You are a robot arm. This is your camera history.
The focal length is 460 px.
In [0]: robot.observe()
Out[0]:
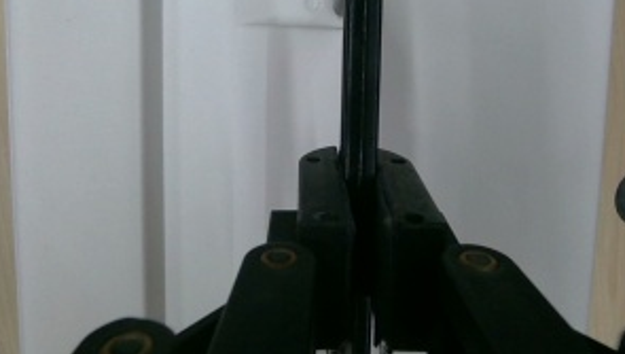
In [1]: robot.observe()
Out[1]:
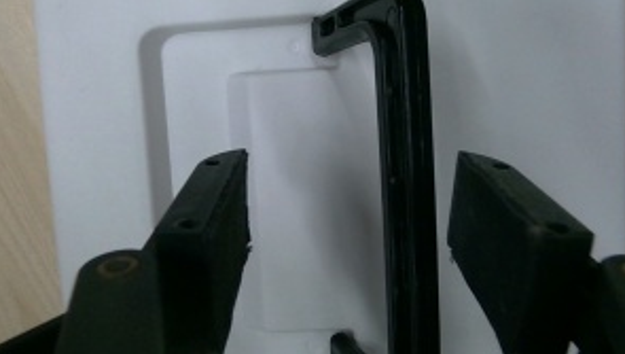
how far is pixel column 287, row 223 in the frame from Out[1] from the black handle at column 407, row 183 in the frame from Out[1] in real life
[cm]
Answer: about 7.2 cm
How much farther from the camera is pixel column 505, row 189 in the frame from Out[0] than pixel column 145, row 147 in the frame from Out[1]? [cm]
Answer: 2.9 cm
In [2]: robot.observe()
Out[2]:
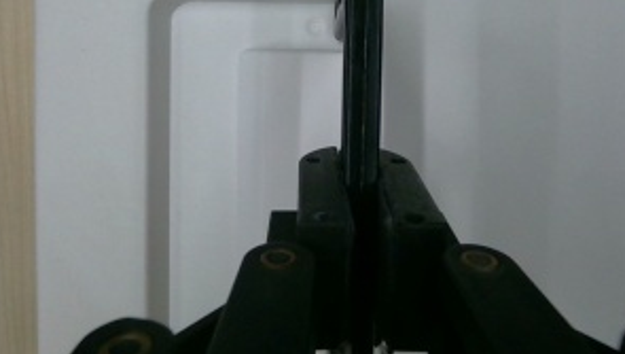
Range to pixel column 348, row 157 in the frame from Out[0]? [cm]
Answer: about 9.0 cm
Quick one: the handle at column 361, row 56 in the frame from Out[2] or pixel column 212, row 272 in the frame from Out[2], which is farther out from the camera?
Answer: pixel column 212, row 272 in the frame from Out[2]
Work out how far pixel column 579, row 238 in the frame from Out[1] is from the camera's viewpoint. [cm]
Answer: about 6.8 cm
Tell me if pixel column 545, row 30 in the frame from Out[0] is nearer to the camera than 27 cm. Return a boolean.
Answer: true
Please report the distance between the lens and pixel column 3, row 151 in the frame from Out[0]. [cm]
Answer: about 31.5 cm
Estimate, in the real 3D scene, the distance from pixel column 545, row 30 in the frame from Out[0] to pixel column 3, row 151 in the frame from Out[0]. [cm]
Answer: about 33.7 cm
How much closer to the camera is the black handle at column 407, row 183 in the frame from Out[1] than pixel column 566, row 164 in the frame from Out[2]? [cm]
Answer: 6.0 cm
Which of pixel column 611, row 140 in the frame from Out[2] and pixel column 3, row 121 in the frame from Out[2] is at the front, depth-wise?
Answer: pixel column 611, row 140 in the frame from Out[2]
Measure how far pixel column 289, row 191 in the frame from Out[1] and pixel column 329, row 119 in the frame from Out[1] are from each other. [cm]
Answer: about 2.5 cm
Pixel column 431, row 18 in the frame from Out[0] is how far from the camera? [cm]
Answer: about 15.5 cm
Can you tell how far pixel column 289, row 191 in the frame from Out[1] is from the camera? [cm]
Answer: about 14.2 cm
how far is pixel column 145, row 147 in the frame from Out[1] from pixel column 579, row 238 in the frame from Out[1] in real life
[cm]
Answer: about 11.7 cm
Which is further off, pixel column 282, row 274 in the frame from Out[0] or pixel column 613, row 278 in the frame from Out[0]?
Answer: pixel column 613, row 278 in the frame from Out[0]
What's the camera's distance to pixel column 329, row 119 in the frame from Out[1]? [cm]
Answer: about 13.8 cm
